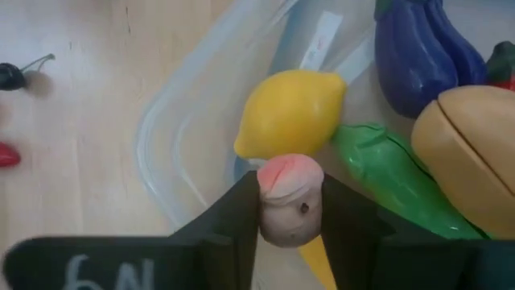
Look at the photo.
Question: Determine the displacement, expressed in the gripper frame, that brings the fingertips to the purple eggplant at (418,52).
Answer: To land the fingertips on the purple eggplant at (418,52), translate the gripper 0.058 m right, 0.053 m up and 0.019 m forward.

Question: How far should the end effector advance along its axis to be level with the yellow lemon at (291,113)?
Answer: The along-axis distance from the fingertips to the yellow lemon at (291,113) works out to 0.018 m.

Question: If the end effector should aim straight at the yellow lemon at (291,113), what in-plane move is needed?
Answer: Centering the claw on the yellow lemon at (291,113) means moving it 0.005 m right and 0.028 m up.

Question: Which way is the green cucumber at (386,168) from the gripper, left or right?
Answer: Measured against the claw, the green cucumber at (386,168) lies right.

Question: How far away does the green cucumber at (386,168) sit from the point where this was shot?
Answer: The green cucumber at (386,168) lies at roughly 0.111 m from the camera.

